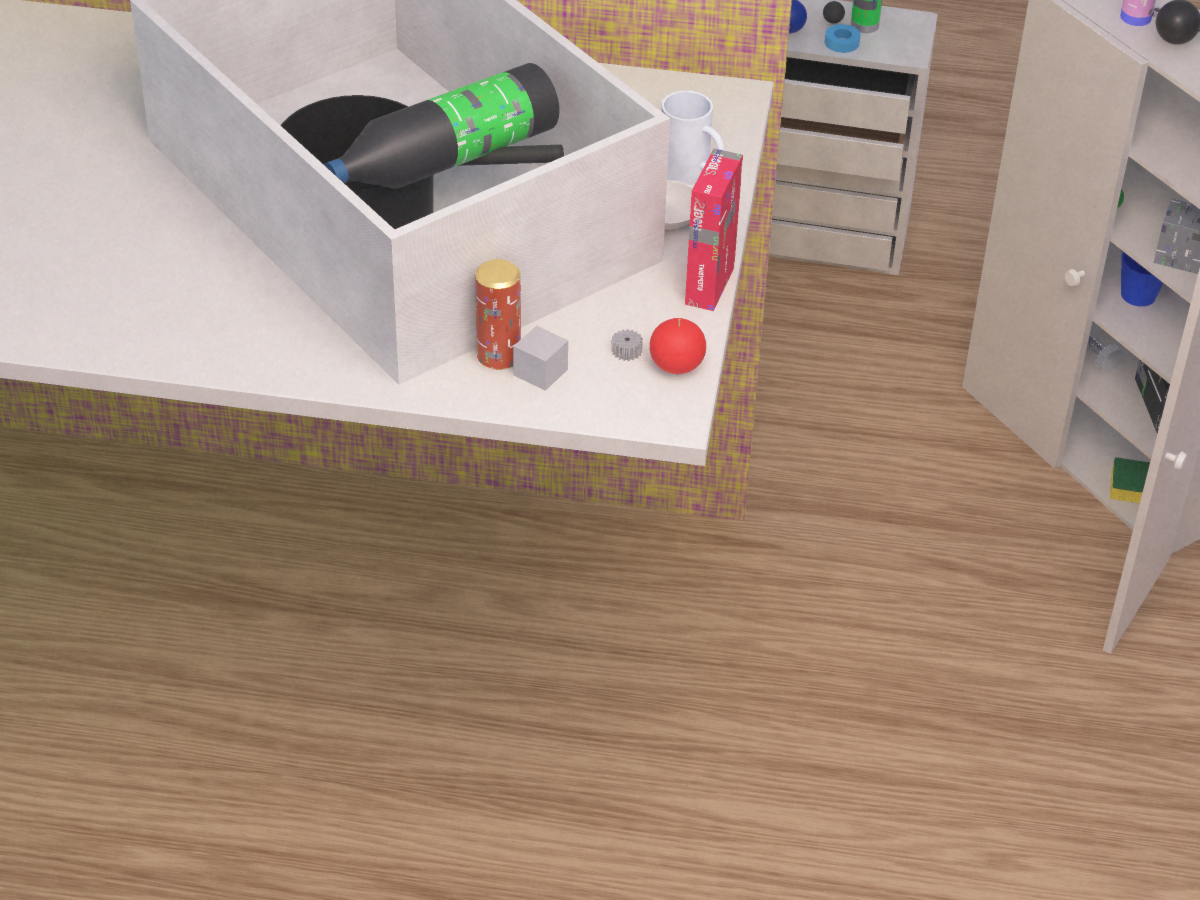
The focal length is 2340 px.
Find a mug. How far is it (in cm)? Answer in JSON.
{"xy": [689, 134], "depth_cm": 302.1}
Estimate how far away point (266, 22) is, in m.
3.112
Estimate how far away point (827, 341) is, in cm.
430.3
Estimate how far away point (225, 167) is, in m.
2.941
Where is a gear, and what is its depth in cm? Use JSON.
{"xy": [627, 345], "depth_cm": 281.1}
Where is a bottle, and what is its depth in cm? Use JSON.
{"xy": [451, 129], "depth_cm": 283.6}
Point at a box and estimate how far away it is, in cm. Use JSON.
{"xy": [713, 229], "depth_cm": 280.4}
